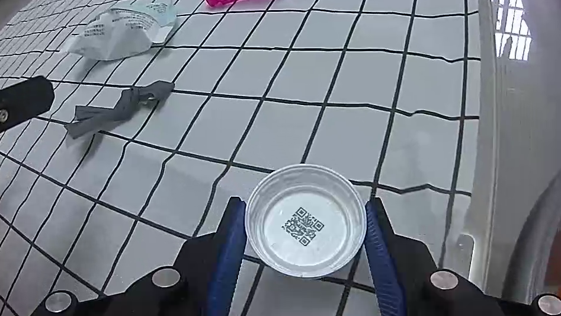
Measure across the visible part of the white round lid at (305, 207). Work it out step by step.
Actual span ≈ 4.0 cm
Endpoints: (305, 164), (305, 277)
Apparent span = 277 - 164 = 113 px
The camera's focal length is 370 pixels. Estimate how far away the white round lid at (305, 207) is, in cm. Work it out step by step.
Depth = focal length × actual span / apparent span = 370 × 4.0 / 113 = 13.1 cm
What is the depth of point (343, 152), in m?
0.18
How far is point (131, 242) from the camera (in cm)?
17.0
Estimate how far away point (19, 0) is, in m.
1.13
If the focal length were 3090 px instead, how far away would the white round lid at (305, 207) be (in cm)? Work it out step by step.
Depth = focal length × actual span / apparent span = 3090 × 4.0 / 113 = 109.4 cm
